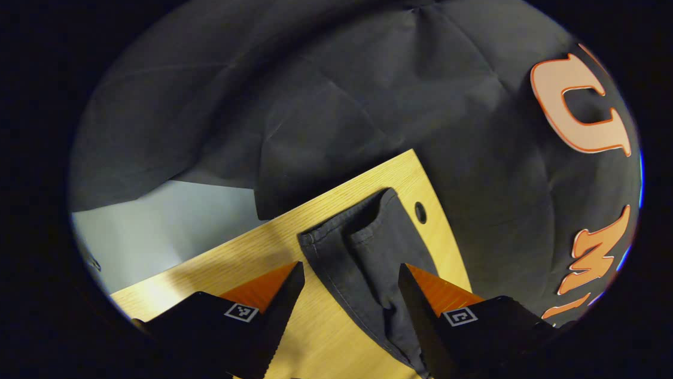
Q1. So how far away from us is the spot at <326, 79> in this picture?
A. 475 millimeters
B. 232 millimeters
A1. A. 475 millimeters

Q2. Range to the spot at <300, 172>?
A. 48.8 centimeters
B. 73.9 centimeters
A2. B. 73.9 centimeters

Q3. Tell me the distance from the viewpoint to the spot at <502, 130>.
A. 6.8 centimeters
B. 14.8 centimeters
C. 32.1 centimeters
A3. C. 32.1 centimeters

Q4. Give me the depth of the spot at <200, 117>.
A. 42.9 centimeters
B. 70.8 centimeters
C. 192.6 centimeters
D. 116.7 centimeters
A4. A. 42.9 centimeters

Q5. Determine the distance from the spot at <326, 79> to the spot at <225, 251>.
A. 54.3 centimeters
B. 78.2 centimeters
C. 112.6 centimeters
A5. A. 54.3 centimeters

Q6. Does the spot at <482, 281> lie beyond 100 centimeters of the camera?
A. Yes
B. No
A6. B. No

